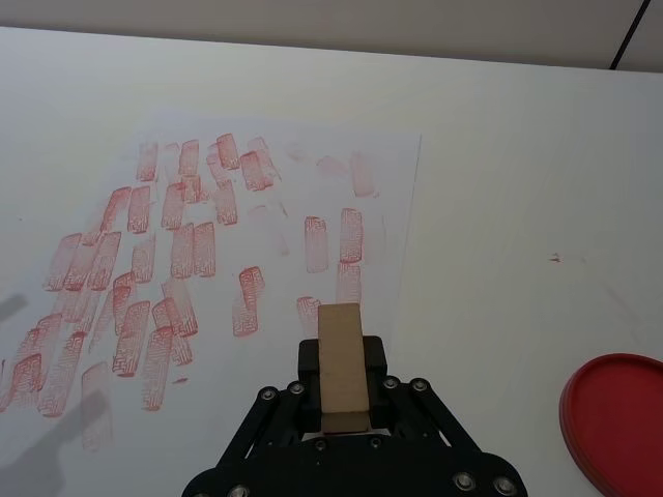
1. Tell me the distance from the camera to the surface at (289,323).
19.2 cm
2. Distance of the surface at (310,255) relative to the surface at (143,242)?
9.0 cm
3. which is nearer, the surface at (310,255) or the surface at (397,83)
the surface at (310,255)
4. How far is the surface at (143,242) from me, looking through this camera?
21.8 cm
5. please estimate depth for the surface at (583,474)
15.4 cm
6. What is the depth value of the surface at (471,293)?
19.2 cm
